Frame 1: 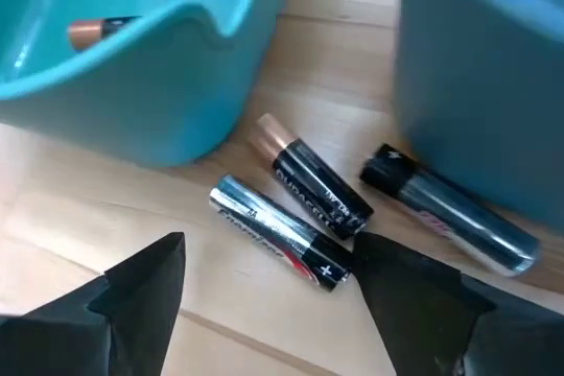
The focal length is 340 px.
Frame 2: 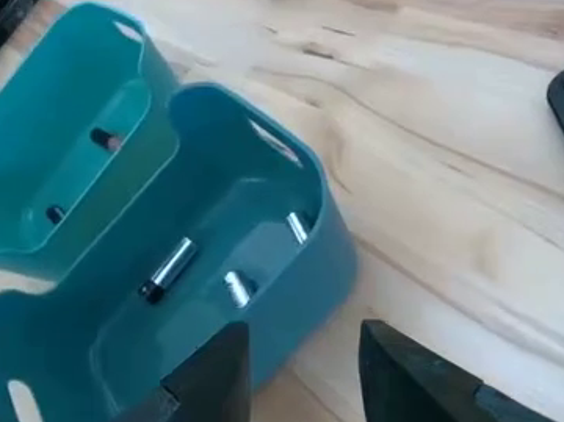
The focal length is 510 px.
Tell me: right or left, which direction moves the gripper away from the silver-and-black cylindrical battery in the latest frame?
right

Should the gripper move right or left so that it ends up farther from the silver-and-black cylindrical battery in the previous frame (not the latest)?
left

